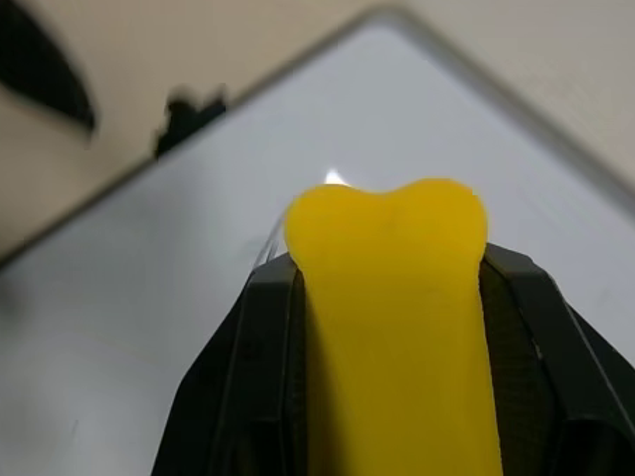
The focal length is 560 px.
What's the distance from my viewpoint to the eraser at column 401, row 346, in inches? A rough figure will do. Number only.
3
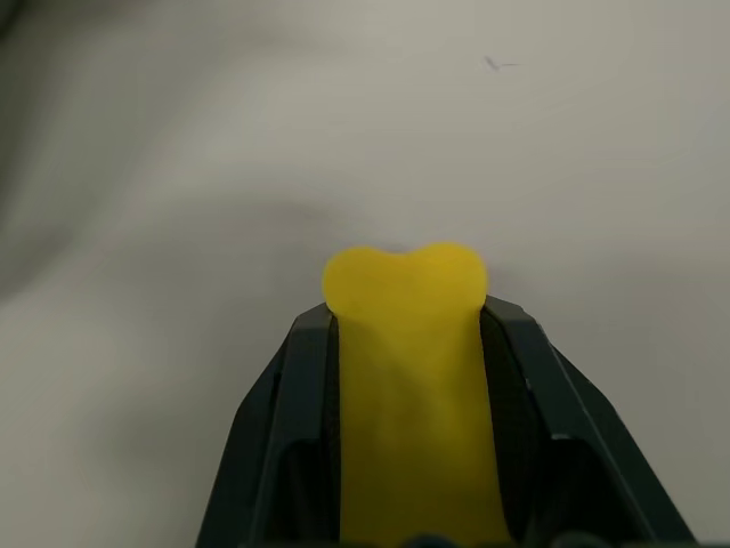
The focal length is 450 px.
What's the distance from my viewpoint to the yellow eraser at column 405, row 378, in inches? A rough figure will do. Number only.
3
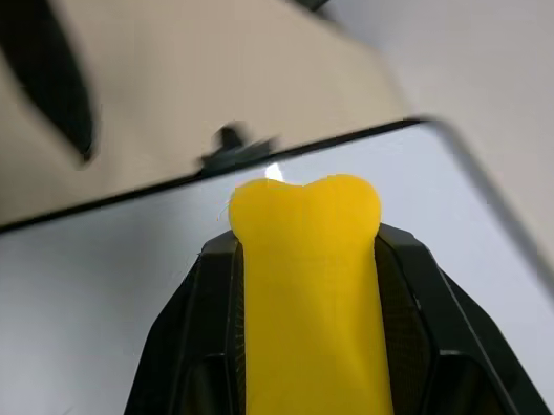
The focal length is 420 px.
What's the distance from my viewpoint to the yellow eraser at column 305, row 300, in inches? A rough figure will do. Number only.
3
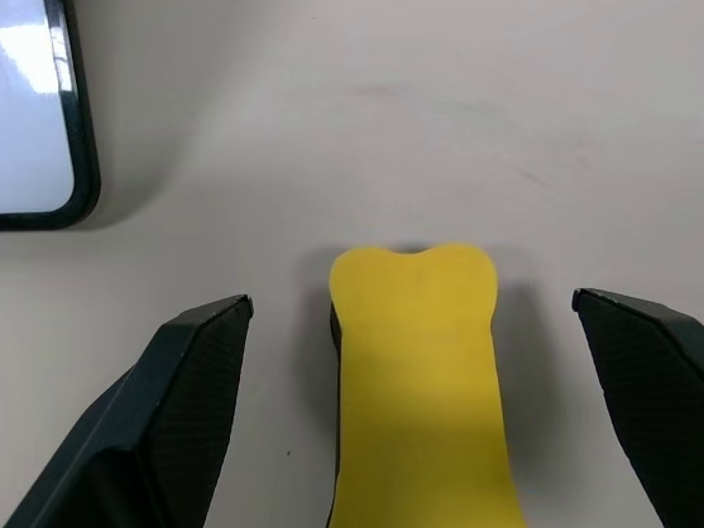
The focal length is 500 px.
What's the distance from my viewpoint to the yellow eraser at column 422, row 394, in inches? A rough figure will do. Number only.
4
